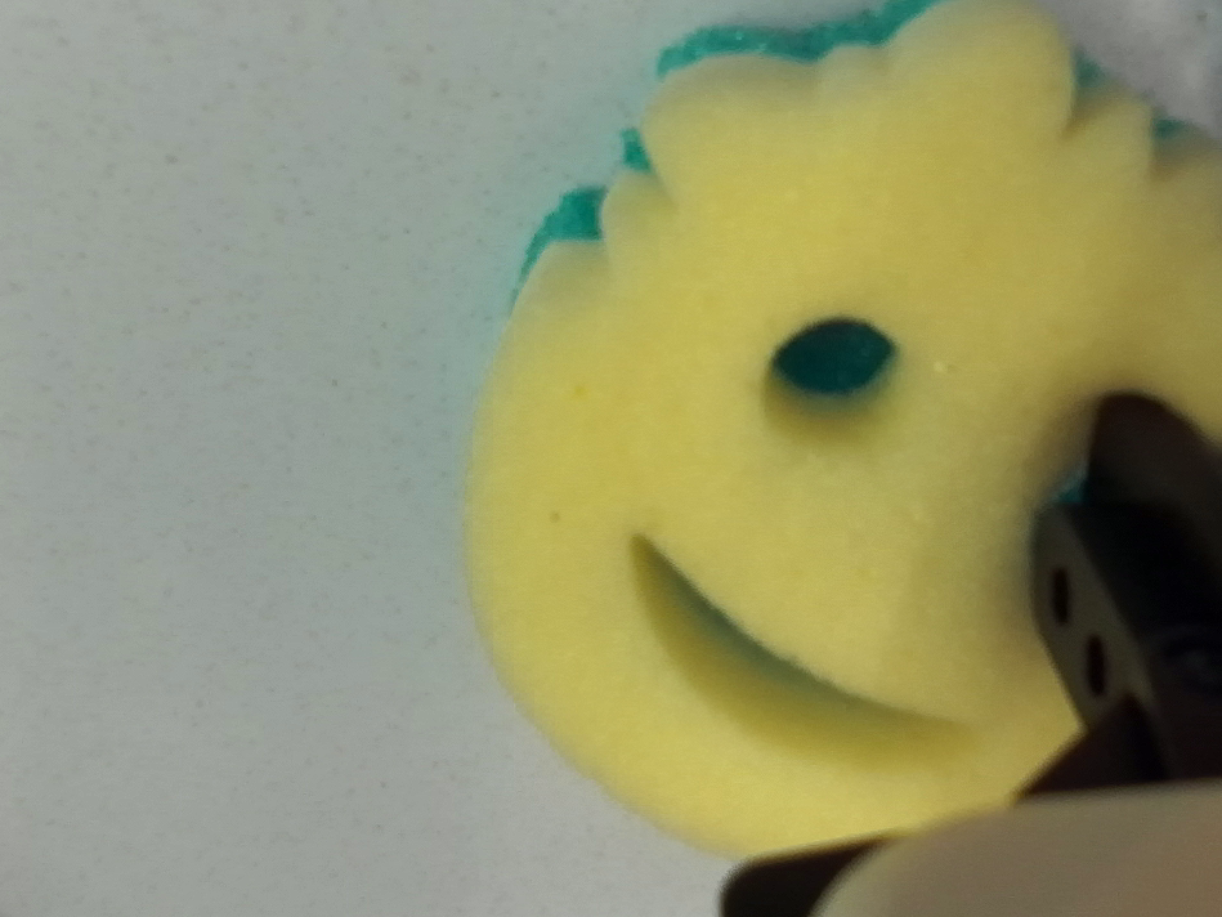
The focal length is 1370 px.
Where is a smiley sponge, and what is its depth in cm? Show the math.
Position in the image: (913, 247)
Edge pixels: (596, 778), (1096, 74)
Apparent size = √((1096 − 596)² + (778 − 74)²) = 863 px
Physical size ≈ 9.6 cm
Depth = focal length × physical size / apparent size = 1370 × 9.6 / 863 = 15.2 cm
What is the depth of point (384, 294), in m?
0.176
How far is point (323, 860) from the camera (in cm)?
22.5
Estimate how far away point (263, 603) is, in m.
0.197
